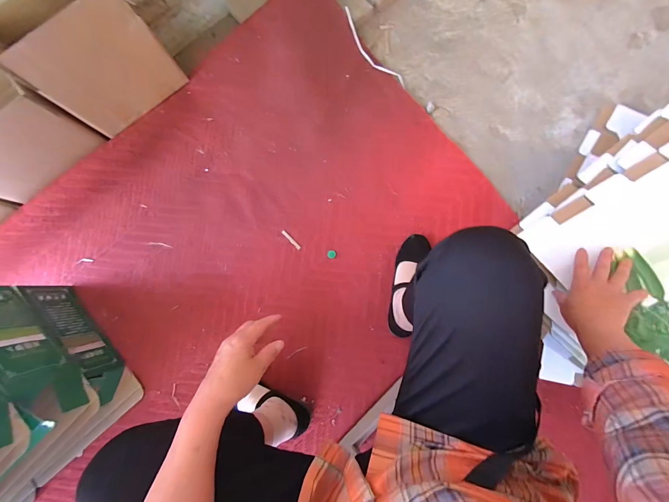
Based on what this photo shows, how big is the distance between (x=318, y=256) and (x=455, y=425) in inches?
19.49

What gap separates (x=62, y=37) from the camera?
582 mm

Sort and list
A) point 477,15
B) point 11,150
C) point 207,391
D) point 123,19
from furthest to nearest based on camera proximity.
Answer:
point 477,15 → point 11,150 → point 123,19 → point 207,391

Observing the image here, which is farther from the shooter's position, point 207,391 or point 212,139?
point 212,139

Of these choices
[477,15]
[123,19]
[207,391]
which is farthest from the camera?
[477,15]

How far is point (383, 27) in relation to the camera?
84.3 cm

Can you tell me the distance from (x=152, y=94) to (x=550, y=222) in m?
0.976

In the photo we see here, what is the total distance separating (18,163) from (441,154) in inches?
40.67

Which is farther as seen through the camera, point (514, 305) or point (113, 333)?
point (113, 333)

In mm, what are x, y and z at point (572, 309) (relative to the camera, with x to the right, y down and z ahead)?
(383, 94, 485)

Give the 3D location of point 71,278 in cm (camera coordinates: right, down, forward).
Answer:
(-73.2, 7.6, 84.0)

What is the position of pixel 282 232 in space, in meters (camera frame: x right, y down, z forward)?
(-0.135, -0.048, 0.790)

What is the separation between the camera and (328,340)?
74.2cm

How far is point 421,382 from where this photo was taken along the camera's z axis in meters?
0.386

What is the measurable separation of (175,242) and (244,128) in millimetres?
364

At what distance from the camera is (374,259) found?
753 mm

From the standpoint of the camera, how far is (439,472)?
0.342 meters

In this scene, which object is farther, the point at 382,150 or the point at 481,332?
the point at 382,150

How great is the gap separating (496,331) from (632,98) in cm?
88.0

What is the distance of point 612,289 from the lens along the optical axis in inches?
19.37

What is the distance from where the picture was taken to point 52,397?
57.3cm

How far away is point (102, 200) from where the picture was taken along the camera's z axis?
79.7 cm

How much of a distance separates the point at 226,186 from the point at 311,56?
0.423m
